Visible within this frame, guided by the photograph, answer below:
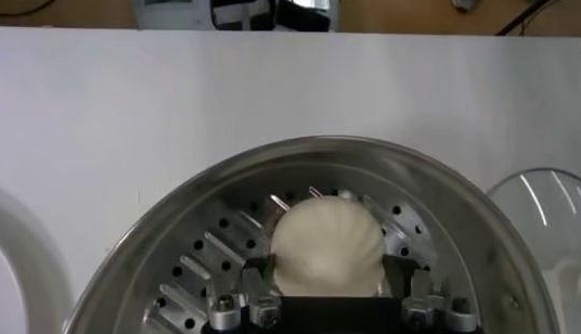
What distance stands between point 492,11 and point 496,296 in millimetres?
1454

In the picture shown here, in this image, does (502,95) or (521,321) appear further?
(502,95)

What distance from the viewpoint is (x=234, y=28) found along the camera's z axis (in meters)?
0.95

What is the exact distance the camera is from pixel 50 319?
1.200 ft

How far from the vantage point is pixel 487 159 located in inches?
18.54

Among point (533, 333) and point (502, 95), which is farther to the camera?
point (502, 95)

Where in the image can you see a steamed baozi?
(324, 246)

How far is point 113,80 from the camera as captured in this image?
40.3 centimetres

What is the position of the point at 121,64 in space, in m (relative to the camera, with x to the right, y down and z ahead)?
(-0.185, -0.113, 0.407)

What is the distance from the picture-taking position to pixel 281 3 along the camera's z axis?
1004mm

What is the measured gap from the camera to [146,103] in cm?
40.6

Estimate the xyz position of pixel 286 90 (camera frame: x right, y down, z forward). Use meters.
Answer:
(-0.004, -0.092, 0.436)

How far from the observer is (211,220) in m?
0.26

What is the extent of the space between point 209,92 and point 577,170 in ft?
1.73

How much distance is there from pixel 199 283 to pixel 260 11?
84.5cm

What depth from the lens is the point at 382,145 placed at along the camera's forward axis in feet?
0.70

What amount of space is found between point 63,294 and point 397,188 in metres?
0.35

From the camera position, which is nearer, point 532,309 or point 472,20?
point 532,309
